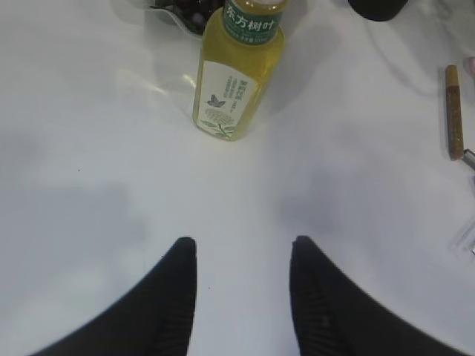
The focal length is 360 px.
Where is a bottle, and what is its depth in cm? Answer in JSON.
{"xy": [237, 74], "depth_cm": 27.7}
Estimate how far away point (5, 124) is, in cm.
35.6
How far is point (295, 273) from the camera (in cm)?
11.1
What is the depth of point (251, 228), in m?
0.363
